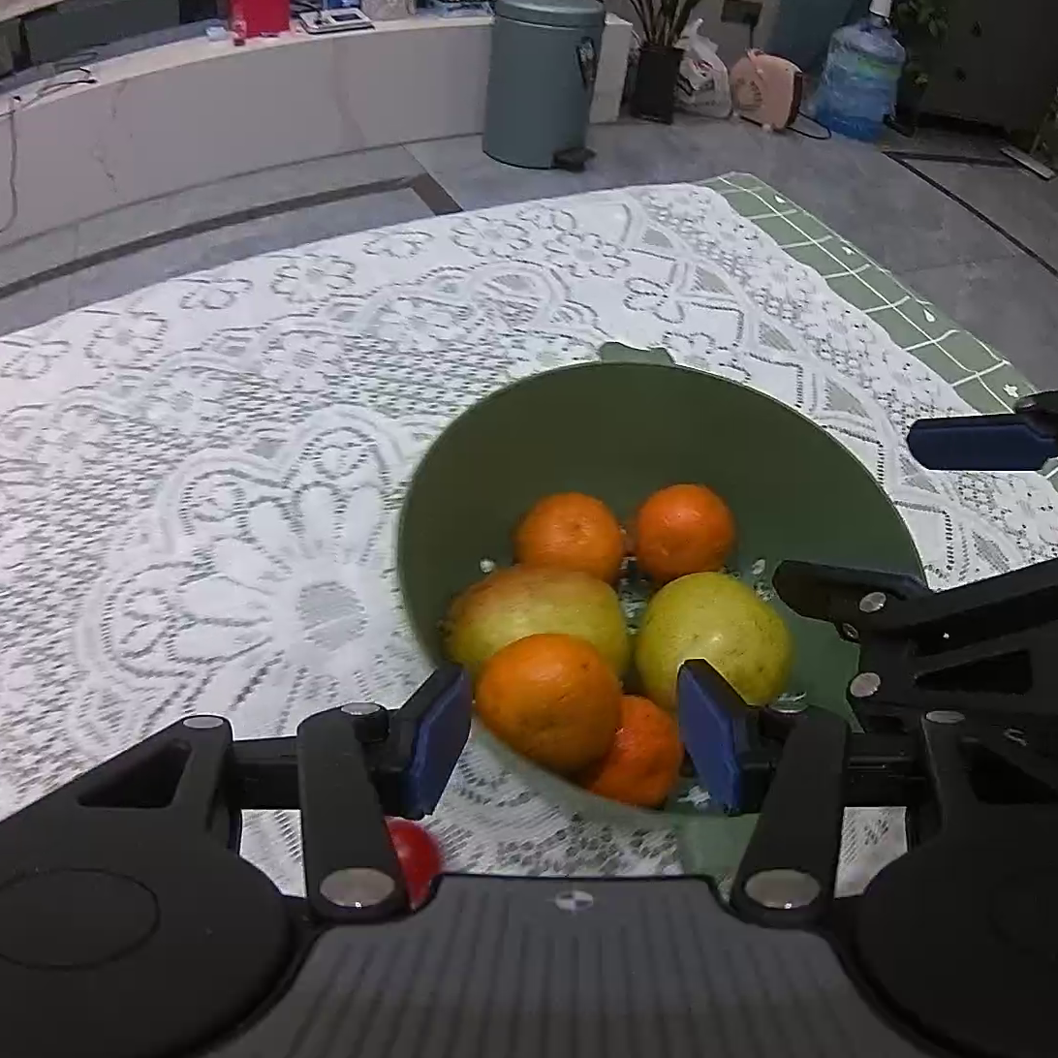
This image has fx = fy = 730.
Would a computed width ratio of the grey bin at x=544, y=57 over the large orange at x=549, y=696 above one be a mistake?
no
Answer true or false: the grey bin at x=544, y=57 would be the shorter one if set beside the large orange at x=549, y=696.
false
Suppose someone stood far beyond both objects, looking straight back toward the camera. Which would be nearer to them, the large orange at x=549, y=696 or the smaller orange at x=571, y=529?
the smaller orange
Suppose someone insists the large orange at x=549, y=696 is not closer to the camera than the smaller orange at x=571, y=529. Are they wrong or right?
wrong
